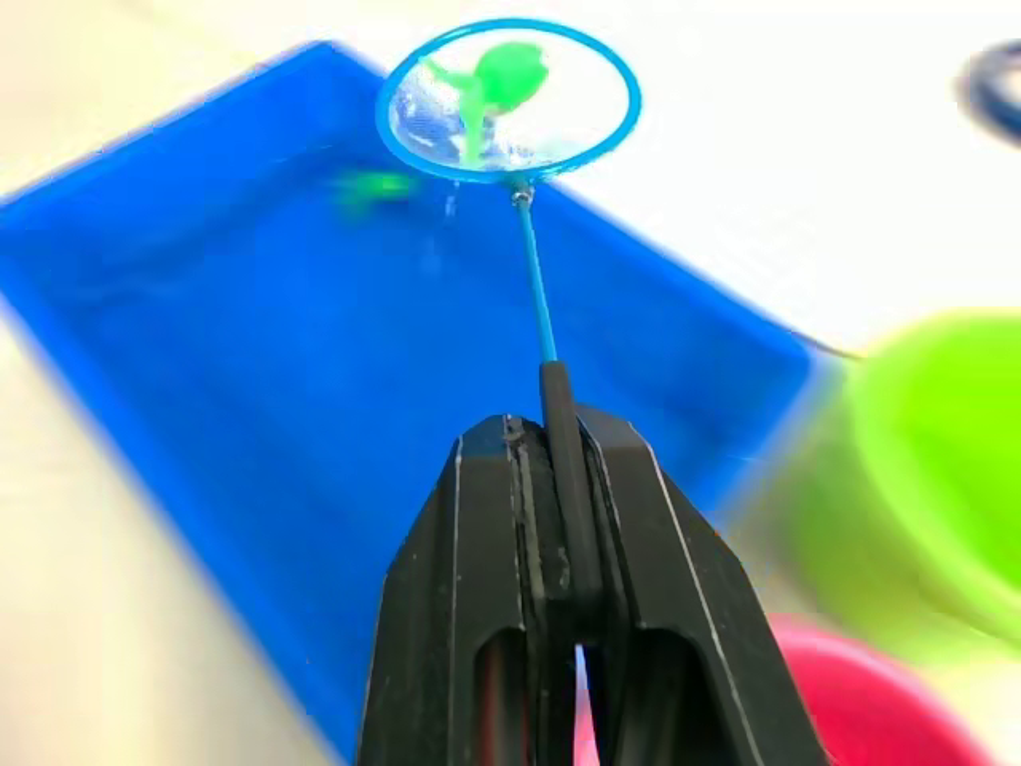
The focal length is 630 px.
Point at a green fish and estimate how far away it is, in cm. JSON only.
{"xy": [508, 75], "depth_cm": 18.1}
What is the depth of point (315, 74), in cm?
31.6
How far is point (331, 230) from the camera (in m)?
0.324
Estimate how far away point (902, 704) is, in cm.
15.7
